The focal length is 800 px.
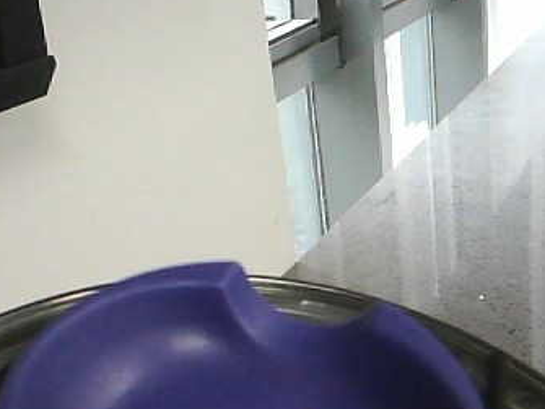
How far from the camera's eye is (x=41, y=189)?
0.556 m

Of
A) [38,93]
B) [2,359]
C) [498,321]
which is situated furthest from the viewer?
[498,321]

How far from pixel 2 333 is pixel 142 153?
1.557ft

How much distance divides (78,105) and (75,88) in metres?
0.012

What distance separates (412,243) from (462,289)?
120mm

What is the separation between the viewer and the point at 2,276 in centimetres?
53.2

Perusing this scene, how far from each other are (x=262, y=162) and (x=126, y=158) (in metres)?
0.223

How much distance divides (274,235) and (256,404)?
0.777 m

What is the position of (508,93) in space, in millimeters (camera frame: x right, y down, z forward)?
(423, -199, 1459)

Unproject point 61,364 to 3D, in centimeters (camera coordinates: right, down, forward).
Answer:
(-2.4, 1.8, 9.2)

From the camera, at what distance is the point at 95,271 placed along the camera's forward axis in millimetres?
615

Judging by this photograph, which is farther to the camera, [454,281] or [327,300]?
[454,281]

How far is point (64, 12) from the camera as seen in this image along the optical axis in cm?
55.4

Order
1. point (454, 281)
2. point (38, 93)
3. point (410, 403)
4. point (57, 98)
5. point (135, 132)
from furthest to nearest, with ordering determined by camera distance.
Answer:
point (454, 281) > point (135, 132) > point (57, 98) > point (38, 93) > point (410, 403)

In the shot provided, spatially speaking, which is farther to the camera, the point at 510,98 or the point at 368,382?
the point at 510,98

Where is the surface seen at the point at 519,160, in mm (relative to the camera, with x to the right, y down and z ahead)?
(342, -61, 1127)

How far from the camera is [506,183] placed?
1055 millimetres

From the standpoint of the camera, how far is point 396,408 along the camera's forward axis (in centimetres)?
9.1

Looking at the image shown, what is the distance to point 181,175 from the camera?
2.307ft

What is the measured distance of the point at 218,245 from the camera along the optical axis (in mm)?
771

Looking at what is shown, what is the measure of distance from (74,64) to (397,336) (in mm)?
514

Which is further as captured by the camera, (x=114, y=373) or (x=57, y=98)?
(x=57, y=98)

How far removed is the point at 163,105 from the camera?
66.7 centimetres
